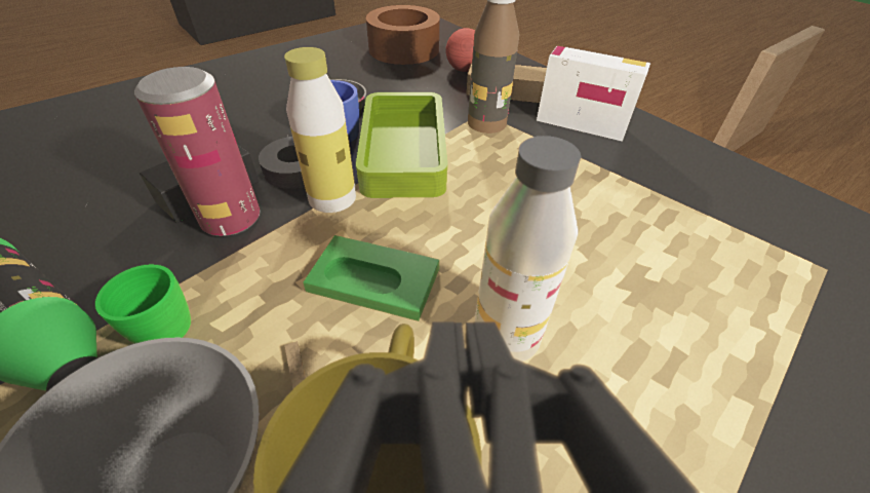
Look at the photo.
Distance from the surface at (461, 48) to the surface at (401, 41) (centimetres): 9.4
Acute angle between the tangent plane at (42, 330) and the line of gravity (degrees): 64
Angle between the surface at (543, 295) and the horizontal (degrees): 90
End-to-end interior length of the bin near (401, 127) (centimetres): 14.7
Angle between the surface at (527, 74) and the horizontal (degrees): 0
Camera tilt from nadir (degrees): 45
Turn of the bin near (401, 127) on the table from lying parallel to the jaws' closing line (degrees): 88
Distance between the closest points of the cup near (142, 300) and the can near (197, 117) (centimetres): 7.1
